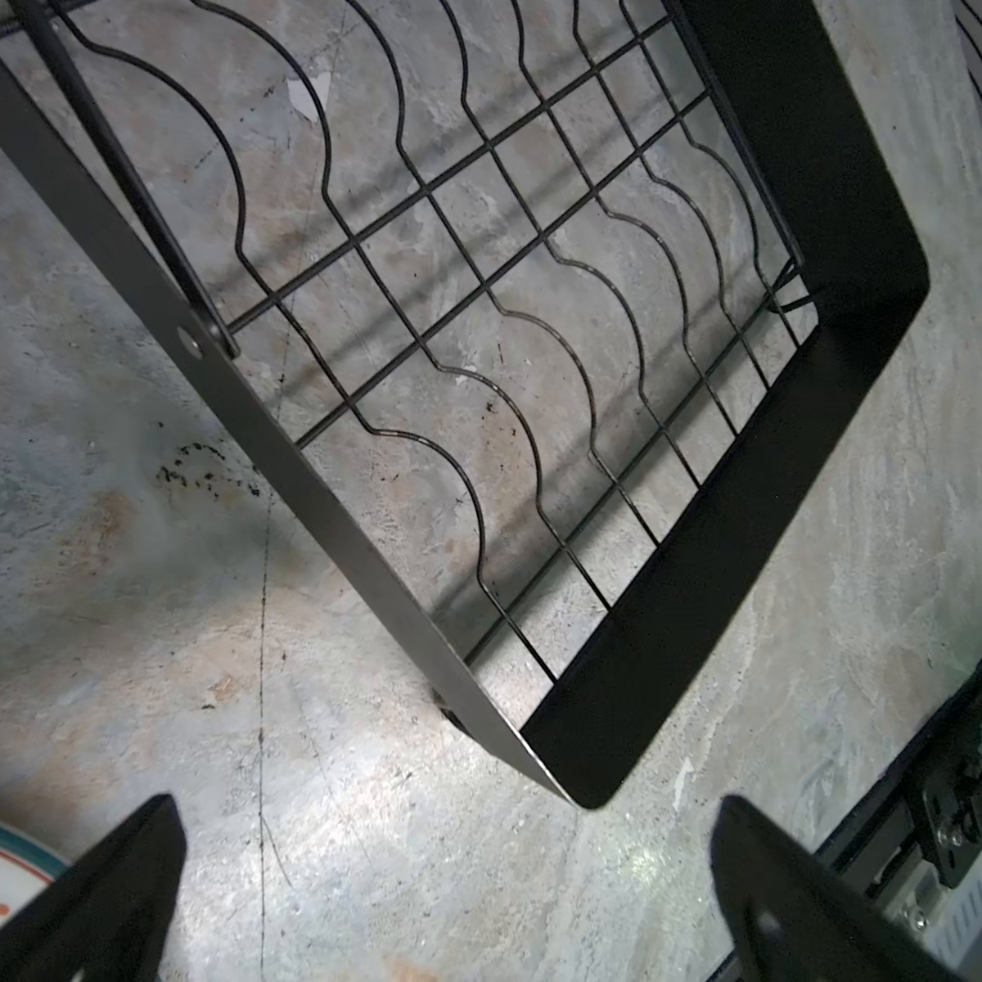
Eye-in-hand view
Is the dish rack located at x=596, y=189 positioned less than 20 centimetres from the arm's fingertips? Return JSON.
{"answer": false}
